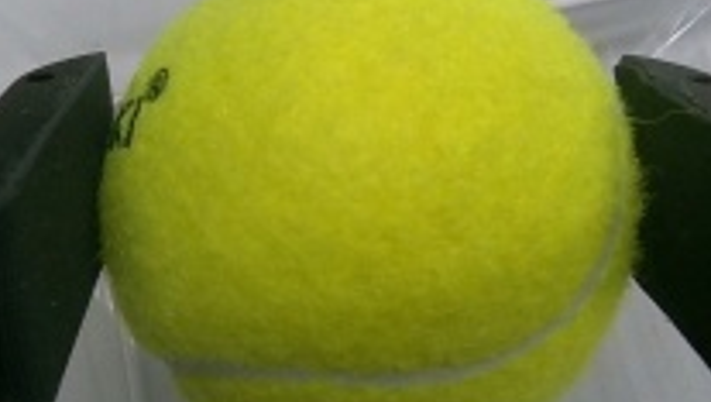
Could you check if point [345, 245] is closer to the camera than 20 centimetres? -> Yes
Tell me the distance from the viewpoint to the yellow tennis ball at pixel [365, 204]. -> 7.8 centimetres
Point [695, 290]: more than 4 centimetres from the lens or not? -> Yes
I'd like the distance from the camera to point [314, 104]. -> 8.0 centimetres
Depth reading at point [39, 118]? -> 8.6 centimetres
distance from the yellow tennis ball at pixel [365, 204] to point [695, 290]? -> 4.5 centimetres
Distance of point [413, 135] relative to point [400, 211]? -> 0.8 centimetres
